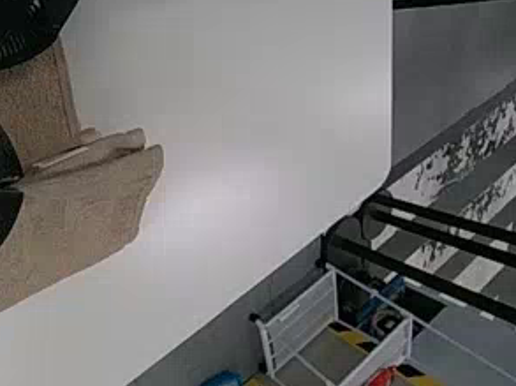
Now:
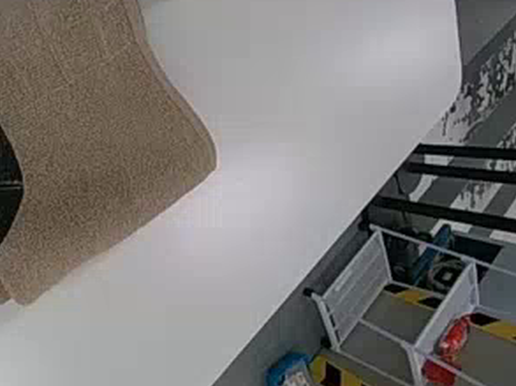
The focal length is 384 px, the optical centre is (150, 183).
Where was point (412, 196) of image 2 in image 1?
[374, 243]
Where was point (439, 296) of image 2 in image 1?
[375, 343]
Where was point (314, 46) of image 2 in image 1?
[231, 131]
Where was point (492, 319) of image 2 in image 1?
[418, 373]
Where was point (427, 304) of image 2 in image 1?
[364, 347]
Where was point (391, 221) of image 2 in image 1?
[349, 262]
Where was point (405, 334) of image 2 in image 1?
[333, 374]
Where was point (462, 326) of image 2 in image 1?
[387, 376]
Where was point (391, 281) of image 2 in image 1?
[337, 319]
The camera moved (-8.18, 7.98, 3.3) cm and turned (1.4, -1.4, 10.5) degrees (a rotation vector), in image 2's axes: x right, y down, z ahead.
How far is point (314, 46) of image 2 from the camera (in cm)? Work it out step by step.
In image 1: (231, 131)
Lens distortion: small
Without the rotation = (231, 131) rotated by (-1.4, 1.4, -10.5) degrees = (230, 125)
Disparity in x = 230 - 314 = -84 px
Pixels from centre = 230 - 150 = 80 px
Depth = (focal length * move right - pixels from centre * move ahead) / disparity = (384 * (-8.18) - 80 * 3.3) / (-84) = (-3141.12 - 264) / (-84) = -3405.12 / (-84) = 40.5 cm
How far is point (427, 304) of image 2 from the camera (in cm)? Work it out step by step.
In image 1: (364, 347)
Lens distortion: small
Without the rotation = (364, 347) rotated by (-1.4, 1.4, -10.5) degrees = (407, 317)
Disparity in x = 407 - 427 = -20 px
Pixels from centre = 407 - 150 = 257 px
Depth = (focal length * move right - pixels from centre * move ahead) / disparity = (384 * (-8.18) - 257 * 3.3) / (-20) = (-3141.12 - 848.1) / (-20) = -3989.22 / (-20) = 199.5 cm
